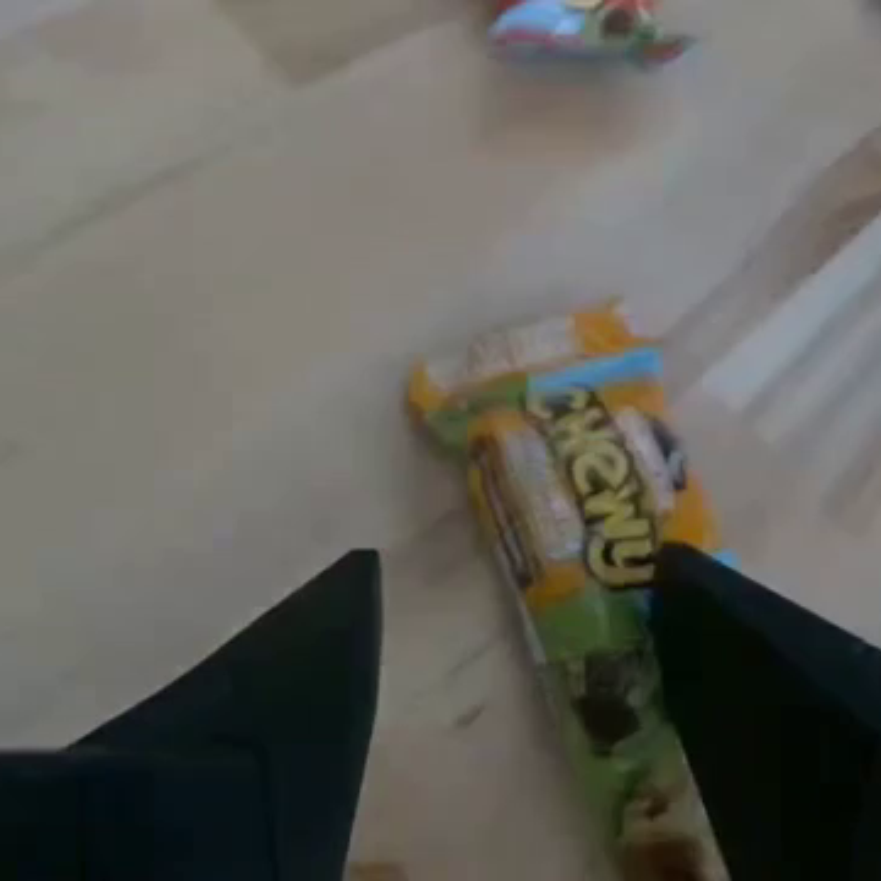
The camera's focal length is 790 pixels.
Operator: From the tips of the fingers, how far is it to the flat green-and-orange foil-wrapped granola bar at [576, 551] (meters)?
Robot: 0.009 meters
